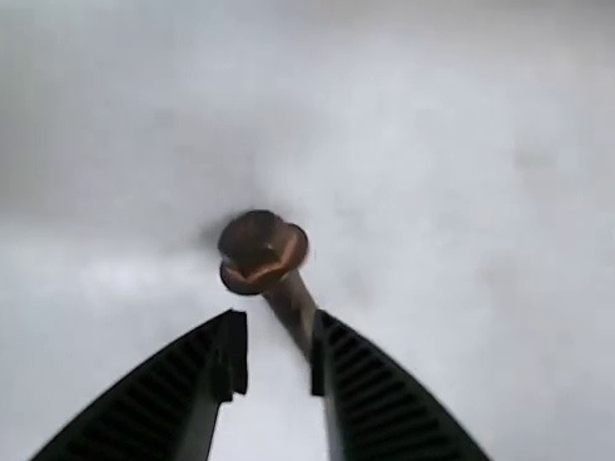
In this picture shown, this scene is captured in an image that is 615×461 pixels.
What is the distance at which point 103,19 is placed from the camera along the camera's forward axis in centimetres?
12.0

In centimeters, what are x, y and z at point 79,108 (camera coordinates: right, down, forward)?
(-5.3, -2.9, 13.1)

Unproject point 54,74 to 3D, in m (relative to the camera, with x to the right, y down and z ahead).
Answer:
(-0.057, -0.035, 0.126)

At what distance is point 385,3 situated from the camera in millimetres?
121

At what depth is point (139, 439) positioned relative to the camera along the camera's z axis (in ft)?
0.301

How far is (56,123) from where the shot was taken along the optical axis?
0.133 meters

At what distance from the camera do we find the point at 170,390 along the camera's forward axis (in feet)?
0.337

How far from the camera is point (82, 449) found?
0.292ft

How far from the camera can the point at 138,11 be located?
0.394ft

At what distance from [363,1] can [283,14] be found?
0.017 metres

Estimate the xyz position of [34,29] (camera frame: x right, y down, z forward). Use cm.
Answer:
(-5.9, -4.3, 12.1)

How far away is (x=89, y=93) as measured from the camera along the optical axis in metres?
0.129

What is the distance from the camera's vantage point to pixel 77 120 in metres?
0.133
